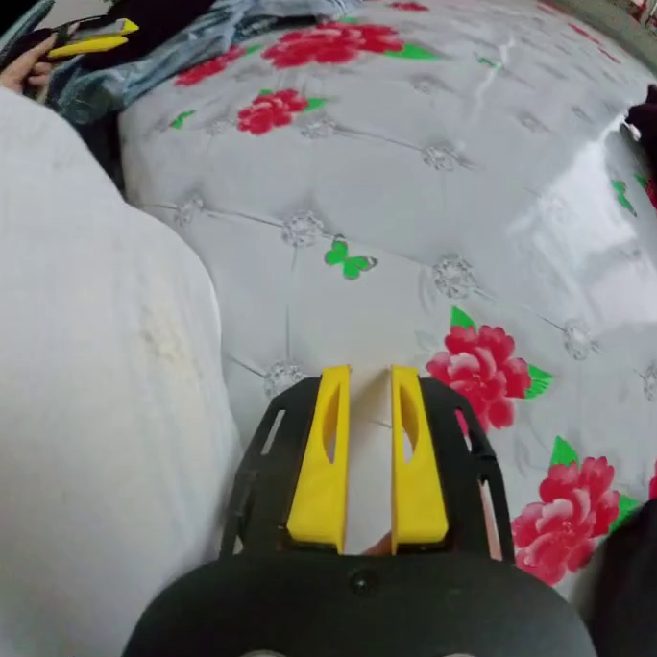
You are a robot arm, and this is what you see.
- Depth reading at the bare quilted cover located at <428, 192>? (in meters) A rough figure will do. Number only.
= 0.19
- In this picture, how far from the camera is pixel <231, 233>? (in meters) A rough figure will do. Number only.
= 0.20
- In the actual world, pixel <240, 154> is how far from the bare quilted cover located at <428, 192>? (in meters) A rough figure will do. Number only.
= 0.17
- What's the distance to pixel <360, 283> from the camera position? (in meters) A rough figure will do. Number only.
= 0.18
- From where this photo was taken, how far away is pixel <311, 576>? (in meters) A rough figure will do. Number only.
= 0.04
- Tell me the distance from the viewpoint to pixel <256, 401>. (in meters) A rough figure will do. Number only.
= 0.18
